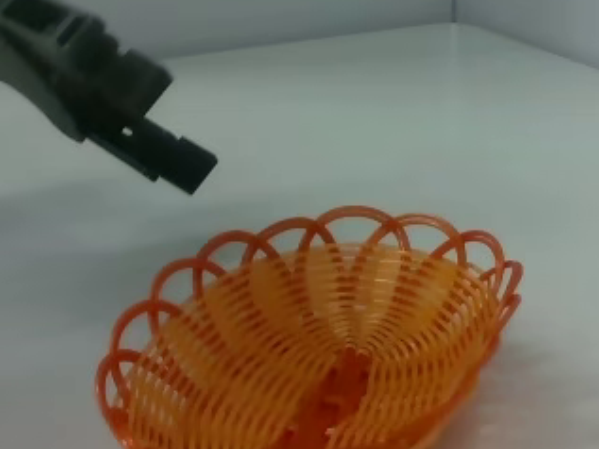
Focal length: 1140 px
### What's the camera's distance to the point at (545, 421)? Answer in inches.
Roughly 15.6in from the viewpoint.

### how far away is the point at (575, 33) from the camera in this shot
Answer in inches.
Depth: 33.4in.

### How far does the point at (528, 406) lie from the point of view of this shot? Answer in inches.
The depth is 15.9in.

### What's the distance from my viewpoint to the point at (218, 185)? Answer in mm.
Depth: 624mm.

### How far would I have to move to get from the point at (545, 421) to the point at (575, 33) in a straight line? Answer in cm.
51.3cm or so.

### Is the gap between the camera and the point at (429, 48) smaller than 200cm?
Yep.

